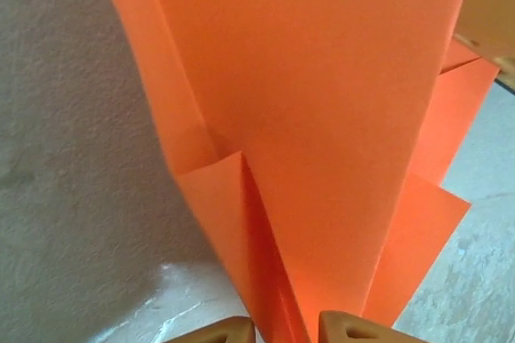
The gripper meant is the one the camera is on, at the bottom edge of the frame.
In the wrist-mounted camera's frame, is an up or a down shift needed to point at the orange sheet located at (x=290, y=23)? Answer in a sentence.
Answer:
Per the wrist feed, pointing the jaws at the orange sheet needs a move up.
